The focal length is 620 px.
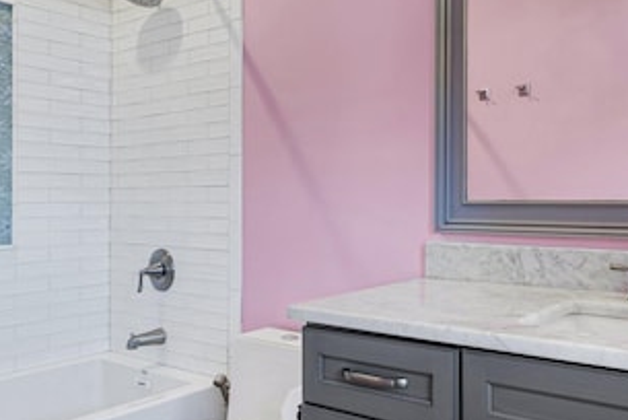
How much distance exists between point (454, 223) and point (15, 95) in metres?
1.86

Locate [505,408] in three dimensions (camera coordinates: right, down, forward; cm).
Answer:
(33, 34, 101)

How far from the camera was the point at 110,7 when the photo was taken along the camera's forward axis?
289 cm

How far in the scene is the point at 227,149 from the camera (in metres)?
2.38

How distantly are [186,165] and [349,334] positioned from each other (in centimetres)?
146

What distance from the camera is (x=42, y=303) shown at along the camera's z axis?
107 inches

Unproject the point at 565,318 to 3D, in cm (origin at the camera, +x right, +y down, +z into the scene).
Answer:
(56, 24, 129)

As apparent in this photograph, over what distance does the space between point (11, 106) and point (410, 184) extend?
1.68 metres

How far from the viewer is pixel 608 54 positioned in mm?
1436

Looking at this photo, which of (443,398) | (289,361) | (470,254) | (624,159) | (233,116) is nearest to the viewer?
(443,398)

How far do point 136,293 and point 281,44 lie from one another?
4.07ft

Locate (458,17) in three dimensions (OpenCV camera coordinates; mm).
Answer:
(408, -537, 1685)

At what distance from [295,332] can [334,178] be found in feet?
1.77

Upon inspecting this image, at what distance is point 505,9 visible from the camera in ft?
5.28

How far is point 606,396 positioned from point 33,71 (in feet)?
8.25

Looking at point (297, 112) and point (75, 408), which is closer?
point (297, 112)

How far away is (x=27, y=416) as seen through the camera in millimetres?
2610

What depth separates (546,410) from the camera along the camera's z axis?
96cm

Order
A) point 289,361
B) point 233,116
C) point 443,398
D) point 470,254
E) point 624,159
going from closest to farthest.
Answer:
point 443,398
point 624,159
point 470,254
point 289,361
point 233,116

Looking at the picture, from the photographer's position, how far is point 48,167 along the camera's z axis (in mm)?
2734

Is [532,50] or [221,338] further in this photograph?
[221,338]

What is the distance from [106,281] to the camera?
2887mm

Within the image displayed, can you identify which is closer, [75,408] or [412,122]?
[412,122]
